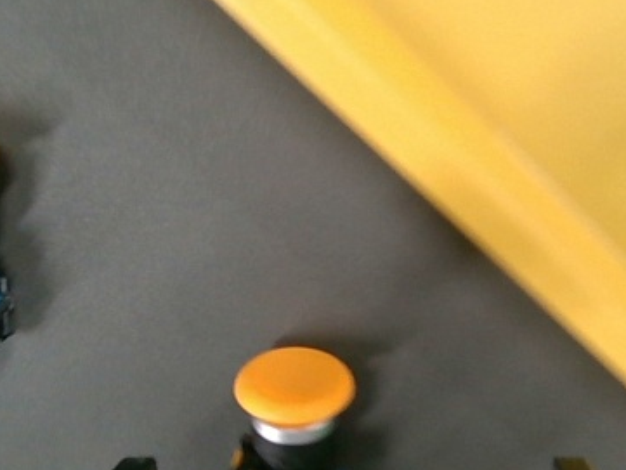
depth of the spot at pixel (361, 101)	0.183 m.
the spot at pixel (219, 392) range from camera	0.254 m.
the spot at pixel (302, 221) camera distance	0.229 m.
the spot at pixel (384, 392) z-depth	0.247 m.
